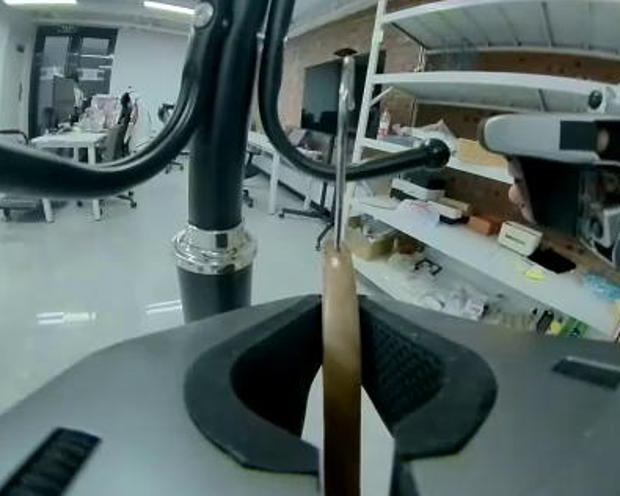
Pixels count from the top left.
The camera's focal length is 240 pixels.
farther one between the point at (x=523, y=311) and the point at (x=499, y=170) = point at (x=523, y=311)
farther one between the point at (x=503, y=30) and the point at (x=419, y=273) = point at (x=419, y=273)
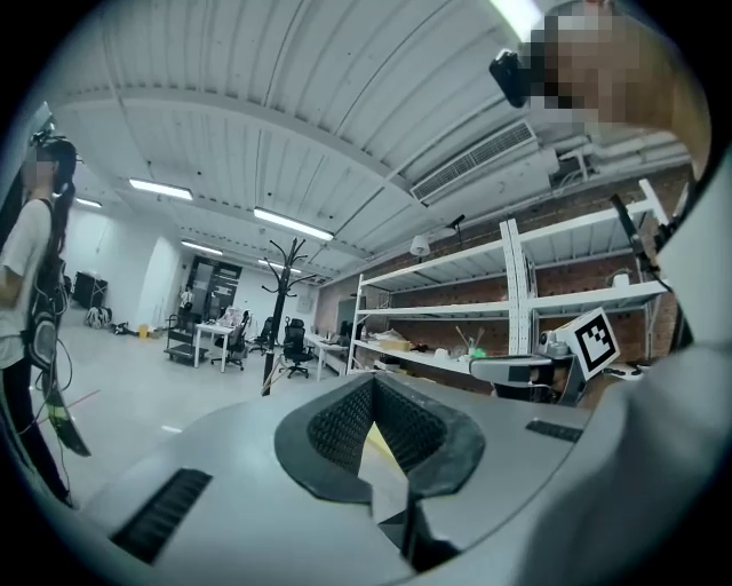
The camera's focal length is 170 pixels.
farther one between the point at (x=464, y=318) and the point at (x=334, y=314) = point at (x=334, y=314)
farther one between the point at (x=262, y=355) and the point at (x=351, y=214) = point at (x=262, y=355)
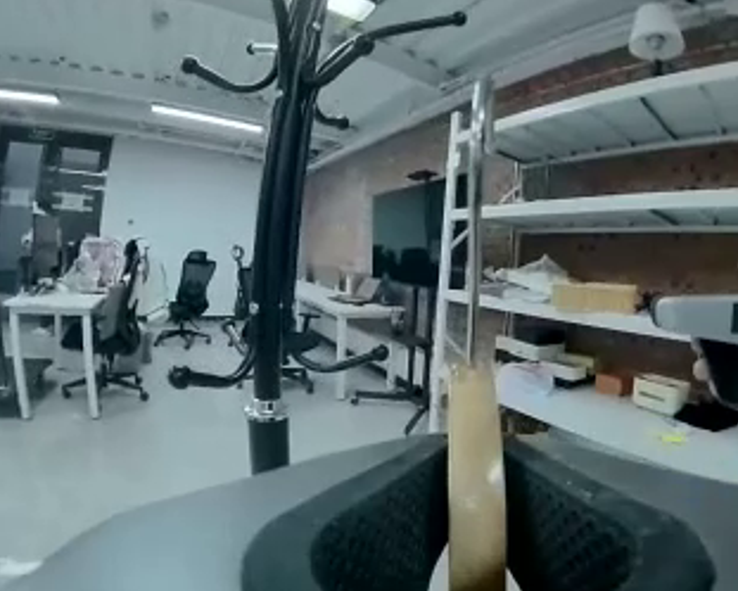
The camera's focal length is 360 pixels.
farther one between the point at (x=399, y=426) and the point at (x=179, y=338) = point at (x=179, y=338)
farther one between the point at (x=399, y=245) and the point at (x=620, y=174) = point at (x=399, y=245)
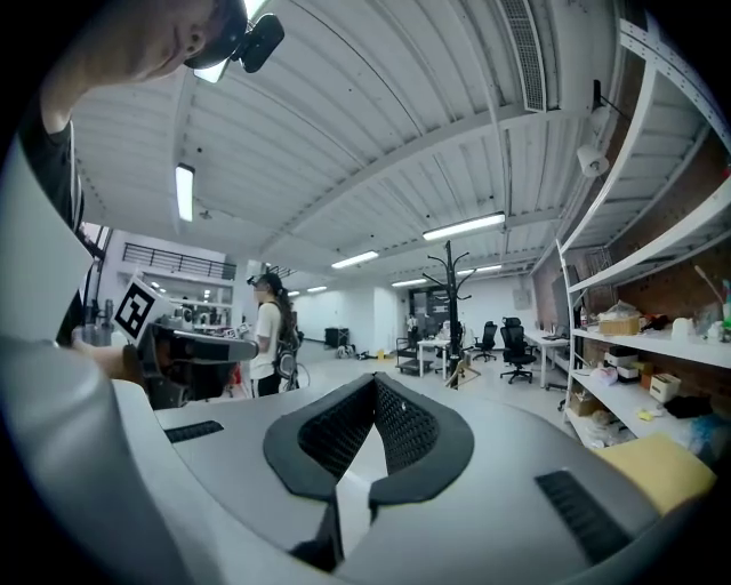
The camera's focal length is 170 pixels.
farther one between the point at (x=329, y=286) and the point at (x=283, y=170) = point at (x=329, y=286)
farther one between the point at (x=345, y=262) and the point at (x=467, y=210) = point at (x=345, y=262)
